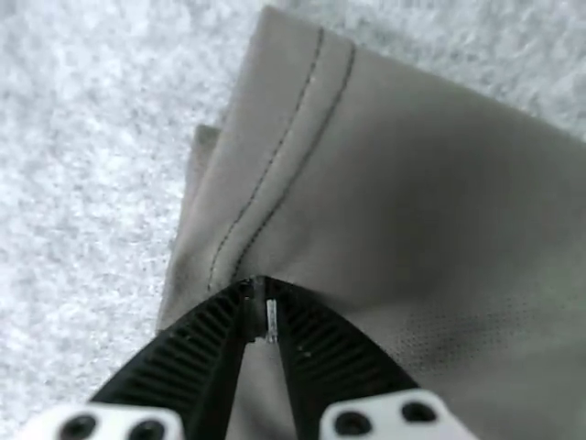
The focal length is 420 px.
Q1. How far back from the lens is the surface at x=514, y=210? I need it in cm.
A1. The camera is 9.9 cm from the surface at x=514, y=210.

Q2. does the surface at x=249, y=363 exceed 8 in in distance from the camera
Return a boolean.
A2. false

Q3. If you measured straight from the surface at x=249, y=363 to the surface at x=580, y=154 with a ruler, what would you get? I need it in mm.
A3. Around 99 mm.

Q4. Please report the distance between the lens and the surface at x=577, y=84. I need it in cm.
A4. Somewhere near 8.8 cm.

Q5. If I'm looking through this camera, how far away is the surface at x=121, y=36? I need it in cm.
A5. Close to 8.3 cm.

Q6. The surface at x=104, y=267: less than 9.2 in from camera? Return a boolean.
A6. true

